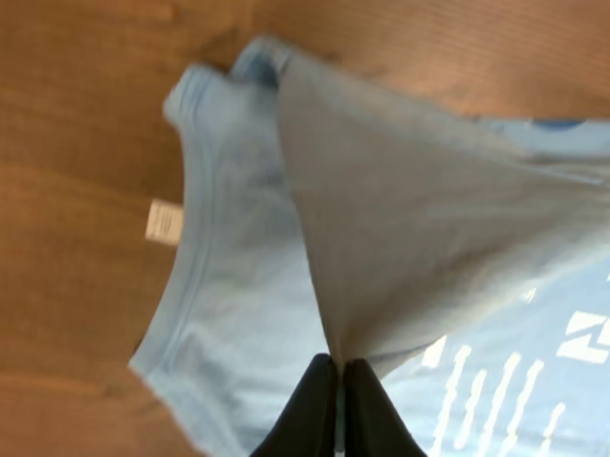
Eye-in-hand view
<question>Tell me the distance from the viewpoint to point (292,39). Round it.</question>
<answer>25 centimeters</answer>
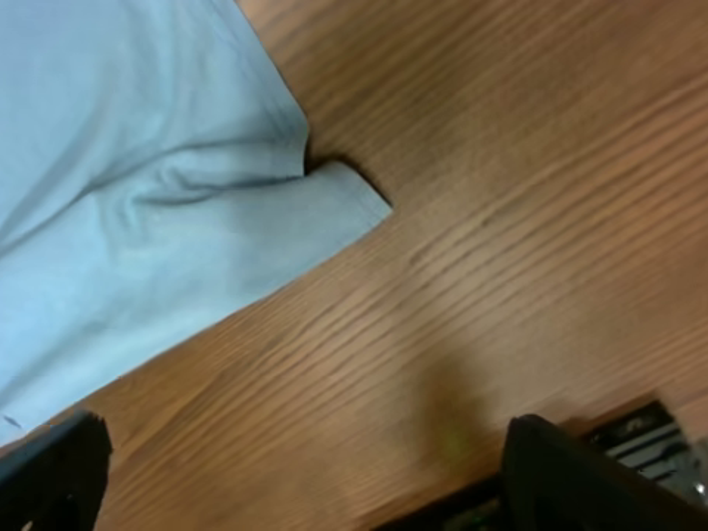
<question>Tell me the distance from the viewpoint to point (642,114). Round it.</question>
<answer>26 centimeters</answer>
